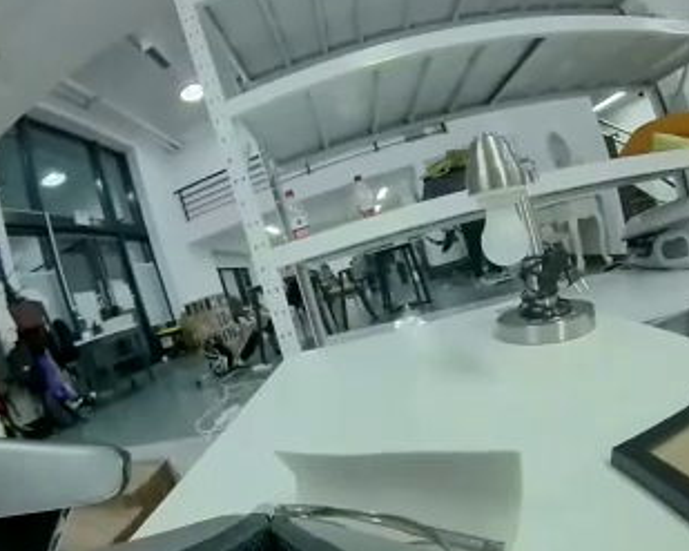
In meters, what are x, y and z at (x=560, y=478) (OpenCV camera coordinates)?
(0.154, 0.127, 0.190)

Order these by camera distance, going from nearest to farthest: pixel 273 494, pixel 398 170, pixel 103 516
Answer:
pixel 273 494
pixel 103 516
pixel 398 170

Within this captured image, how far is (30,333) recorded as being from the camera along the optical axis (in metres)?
2.237

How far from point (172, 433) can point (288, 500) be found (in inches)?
74.57

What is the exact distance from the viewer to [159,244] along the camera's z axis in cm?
528.0

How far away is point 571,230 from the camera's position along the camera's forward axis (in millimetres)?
3305

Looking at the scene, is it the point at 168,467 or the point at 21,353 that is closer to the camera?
the point at 168,467

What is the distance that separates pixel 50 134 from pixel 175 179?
237.9 cm

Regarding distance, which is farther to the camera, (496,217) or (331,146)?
(331,146)

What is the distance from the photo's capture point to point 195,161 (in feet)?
19.453

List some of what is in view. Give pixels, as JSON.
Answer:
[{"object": "white shelf rack", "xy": [500, 39]}]

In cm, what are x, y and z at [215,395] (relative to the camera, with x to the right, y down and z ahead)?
(-94.6, 88.0, 224.8)

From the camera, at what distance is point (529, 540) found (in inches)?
5.75

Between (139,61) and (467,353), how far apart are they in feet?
18.184

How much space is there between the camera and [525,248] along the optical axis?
0.323 metres

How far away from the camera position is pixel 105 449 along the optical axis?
10.6 centimetres

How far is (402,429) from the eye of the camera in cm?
31.8

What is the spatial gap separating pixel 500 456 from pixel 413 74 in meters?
1.090
